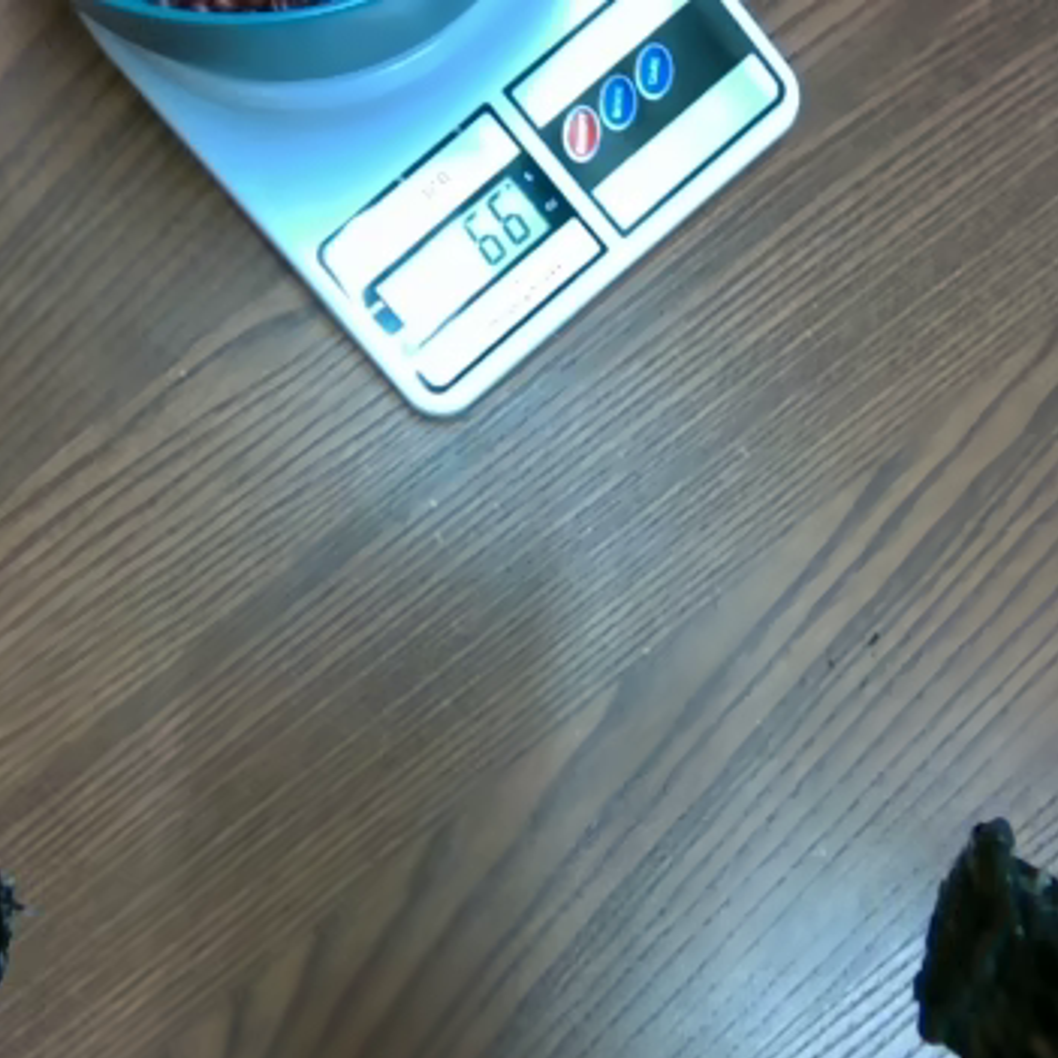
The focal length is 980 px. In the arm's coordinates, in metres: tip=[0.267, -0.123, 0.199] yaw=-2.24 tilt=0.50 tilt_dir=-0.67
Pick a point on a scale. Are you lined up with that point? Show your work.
Scale: pixel (462, 179)
Going straight down, the gripper lands at: (476, 686)
Gap right in the image ≈ -0.006 m
Gap up in the image ≈ 0.149 m
Image right, in the arm's axes = (cos(yaw), sin(yaw)) = (cos(-2.24), sin(-2.24)) = (-0.620, -0.784)
Image up, in the arm's axes = (-sin(yaw), cos(yaw)) = (0.784, -0.620)
Move = gap right × image right + gap up × image up = -0.006 × (-0.620, -0.784) + 0.149 × (0.784, -0.620) = (0.121, -0.088) m
Target = tip + move = (0.267, -0.123) + (0.121, -0.088) = (0.388, -0.211) m
Length of the move = √(0.121² + (-0.088)²) = 0.150 m
Lined up (within 0.02 m)? 0.150 ≥ 0.02, so no
